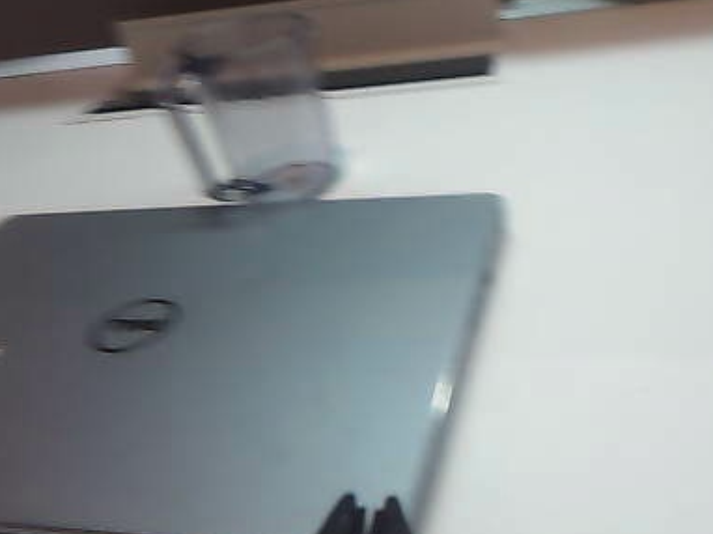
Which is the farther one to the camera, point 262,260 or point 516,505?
point 262,260

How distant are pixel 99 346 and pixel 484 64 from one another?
402 millimetres

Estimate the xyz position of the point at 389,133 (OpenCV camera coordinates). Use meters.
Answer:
(0.023, -0.095, 0.602)

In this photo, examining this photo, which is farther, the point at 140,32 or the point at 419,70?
the point at 140,32

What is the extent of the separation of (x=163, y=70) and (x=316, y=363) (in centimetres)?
56.1

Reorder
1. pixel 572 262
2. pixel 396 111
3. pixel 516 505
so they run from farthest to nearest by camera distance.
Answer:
pixel 396 111, pixel 572 262, pixel 516 505

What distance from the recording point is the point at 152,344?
40.4 cm

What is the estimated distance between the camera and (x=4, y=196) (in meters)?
0.658

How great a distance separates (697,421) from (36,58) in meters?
0.817

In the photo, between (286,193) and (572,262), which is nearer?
(572,262)

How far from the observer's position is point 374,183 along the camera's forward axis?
537 mm

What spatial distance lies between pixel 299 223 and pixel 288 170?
0.067 m

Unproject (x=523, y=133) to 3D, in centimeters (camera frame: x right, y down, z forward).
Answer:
(11.1, -8.9, 55.2)

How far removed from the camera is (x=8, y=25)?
0.903m

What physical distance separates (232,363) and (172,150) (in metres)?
0.329

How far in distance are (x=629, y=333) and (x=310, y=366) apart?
0.137m

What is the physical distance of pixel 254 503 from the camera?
0.309m

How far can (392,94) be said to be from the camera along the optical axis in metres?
0.667

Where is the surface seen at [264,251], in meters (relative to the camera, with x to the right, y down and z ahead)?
(-0.048, -0.009, 0.452)

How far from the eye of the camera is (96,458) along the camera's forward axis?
0.348m

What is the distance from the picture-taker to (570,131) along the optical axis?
53.8 centimetres

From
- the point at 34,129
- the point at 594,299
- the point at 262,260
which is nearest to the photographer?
the point at 594,299

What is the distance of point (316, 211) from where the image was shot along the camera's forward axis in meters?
0.476
